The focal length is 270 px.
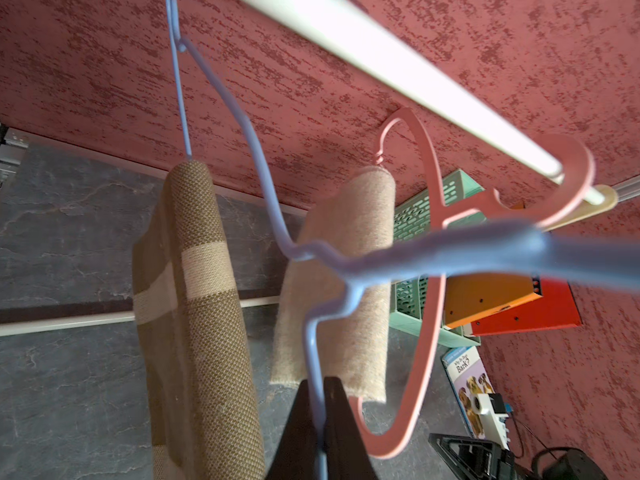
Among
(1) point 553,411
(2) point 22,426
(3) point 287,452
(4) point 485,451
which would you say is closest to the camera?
(3) point 287,452

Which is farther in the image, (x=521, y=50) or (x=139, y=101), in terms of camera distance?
(x=139, y=101)

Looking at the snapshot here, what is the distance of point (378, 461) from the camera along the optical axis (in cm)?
53.7

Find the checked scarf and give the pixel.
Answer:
(198, 332)

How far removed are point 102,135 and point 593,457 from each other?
124.1 centimetres

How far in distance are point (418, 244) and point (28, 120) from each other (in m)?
0.595

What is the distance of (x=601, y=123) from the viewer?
1.561ft

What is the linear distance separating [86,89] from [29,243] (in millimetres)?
208

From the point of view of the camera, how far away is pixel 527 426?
0.775 meters

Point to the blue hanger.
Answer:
[459, 252]

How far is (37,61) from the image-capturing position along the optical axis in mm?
330

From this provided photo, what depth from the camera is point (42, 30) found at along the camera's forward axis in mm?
301

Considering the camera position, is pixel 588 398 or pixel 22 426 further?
pixel 588 398

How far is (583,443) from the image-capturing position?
68.0cm

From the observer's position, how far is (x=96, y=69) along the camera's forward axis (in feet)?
1.122

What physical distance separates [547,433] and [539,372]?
144 mm

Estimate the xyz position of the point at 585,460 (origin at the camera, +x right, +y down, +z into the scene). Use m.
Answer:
(0.401, 0.311, 0.405)

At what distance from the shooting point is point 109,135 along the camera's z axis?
438mm

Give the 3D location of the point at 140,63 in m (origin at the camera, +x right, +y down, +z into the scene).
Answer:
(-0.228, -0.210, 0.340)
